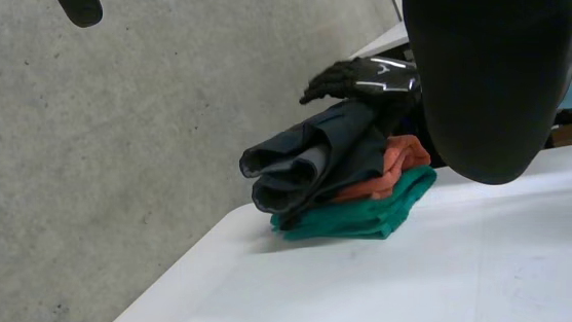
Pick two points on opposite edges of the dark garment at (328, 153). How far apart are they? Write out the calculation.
Real size: about 19.8 cm
Opposite edges: (253, 187), (378, 131)
Apparent size = sqrt((378 - 253)^2 + (187 - 131)^2) = 137 px
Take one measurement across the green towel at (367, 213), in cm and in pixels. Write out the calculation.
Real size: about 21.5 cm
Opposite edges: (289, 240), (421, 196)
Apparent size = sqrt((421 - 289)^2 + (240 - 196)^2) = 139 px
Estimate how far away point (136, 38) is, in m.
0.86
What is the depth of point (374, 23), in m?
2.13
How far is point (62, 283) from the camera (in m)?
0.62
